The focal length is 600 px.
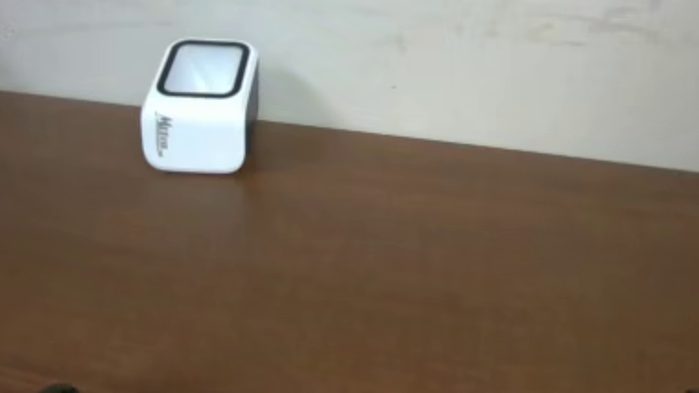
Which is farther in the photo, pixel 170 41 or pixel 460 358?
pixel 170 41

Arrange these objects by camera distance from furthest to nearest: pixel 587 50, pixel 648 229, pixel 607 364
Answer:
pixel 587 50, pixel 648 229, pixel 607 364

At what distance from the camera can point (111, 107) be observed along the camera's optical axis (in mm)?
686

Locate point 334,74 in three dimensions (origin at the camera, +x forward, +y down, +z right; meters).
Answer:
(0.631, -0.128, -0.015)

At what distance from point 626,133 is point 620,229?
150mm

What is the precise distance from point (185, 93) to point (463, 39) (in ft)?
0.888

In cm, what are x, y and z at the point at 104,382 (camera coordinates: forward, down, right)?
(32.9, 10.1, -13.3)

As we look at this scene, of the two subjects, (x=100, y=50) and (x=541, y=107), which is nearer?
(x=541, y=107)

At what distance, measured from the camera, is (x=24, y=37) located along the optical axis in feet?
2.245

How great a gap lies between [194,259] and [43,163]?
8.81 inches

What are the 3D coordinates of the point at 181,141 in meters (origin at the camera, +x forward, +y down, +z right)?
(0.535, -0.049, -0.147)

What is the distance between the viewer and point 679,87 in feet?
1.856

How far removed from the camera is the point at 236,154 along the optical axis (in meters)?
0.542

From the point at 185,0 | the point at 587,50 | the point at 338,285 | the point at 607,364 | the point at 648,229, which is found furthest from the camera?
the point at 185,0

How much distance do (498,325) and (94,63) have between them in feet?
1.763

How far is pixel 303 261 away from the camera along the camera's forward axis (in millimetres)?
436

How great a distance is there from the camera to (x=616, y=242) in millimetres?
474

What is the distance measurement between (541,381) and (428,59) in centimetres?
36.2

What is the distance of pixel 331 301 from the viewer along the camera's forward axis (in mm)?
398

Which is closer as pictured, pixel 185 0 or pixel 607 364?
pixel 607 364

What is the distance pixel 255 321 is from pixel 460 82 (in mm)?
347

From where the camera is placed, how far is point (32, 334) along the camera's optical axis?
360mm

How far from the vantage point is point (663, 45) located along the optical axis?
55.1 cm
